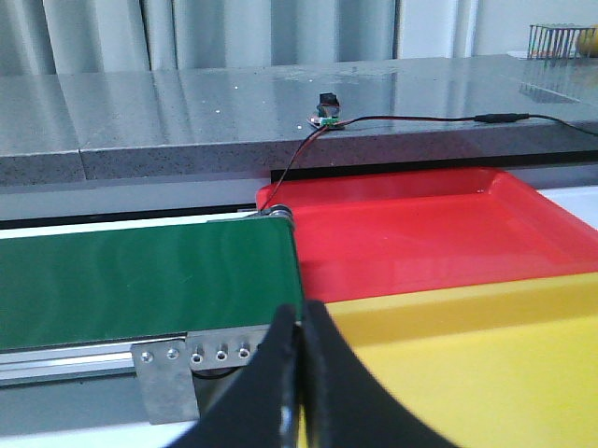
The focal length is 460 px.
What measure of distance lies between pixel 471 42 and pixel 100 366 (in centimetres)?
115.7

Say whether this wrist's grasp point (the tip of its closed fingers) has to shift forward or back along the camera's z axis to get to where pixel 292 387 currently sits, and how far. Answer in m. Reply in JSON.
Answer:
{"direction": "back", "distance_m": 0.038}

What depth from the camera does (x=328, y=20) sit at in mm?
1139

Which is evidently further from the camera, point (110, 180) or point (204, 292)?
point (110, 180)

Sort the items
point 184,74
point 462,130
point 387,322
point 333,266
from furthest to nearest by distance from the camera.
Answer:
point 184,74, point 462,130, point 333,266, point 387,322

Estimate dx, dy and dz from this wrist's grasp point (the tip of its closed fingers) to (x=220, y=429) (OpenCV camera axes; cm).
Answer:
(-1.4, -0.2, -5.1)

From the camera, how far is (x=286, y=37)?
1.155 m

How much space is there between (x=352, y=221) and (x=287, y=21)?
0.763 meters

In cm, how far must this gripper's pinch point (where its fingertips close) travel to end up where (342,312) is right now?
25.0

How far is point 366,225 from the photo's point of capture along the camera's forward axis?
54.8cm

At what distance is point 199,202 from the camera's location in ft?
1.962

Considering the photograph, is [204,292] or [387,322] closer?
[204,292]

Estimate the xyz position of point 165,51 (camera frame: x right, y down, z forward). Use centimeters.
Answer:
(-30.5, -37.8, 108.3)

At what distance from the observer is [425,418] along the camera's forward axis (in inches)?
12.00

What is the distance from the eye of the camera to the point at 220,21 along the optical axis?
112.2 cm

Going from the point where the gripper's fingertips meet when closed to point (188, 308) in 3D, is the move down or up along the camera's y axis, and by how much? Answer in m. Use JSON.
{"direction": "down", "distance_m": 0.032}

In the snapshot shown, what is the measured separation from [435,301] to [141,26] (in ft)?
3.219

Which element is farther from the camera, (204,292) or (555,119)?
(555,119)

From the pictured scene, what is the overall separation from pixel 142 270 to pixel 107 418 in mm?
104

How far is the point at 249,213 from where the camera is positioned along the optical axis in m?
0.596

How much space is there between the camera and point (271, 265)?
1.155ft

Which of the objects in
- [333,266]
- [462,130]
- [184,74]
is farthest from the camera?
[184,74]

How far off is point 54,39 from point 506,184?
3.308ft

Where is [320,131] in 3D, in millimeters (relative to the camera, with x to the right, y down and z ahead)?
(30, -101, 567)

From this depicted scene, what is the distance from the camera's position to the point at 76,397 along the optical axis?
1.090 feet

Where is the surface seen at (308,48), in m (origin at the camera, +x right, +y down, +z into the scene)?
(0.032, -0.421, 1.176)
